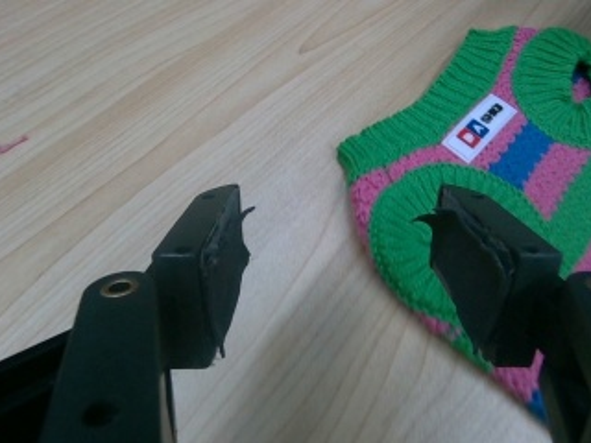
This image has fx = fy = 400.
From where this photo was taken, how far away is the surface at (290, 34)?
approx. 20.7cm
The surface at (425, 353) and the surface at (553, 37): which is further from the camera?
the surface at (553, 37)
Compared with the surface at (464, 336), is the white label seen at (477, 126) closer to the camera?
nope
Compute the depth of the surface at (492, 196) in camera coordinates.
approx. 15.1cm
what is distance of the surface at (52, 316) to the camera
approx. 13.8cm
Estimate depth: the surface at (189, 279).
approx. 7.6cm
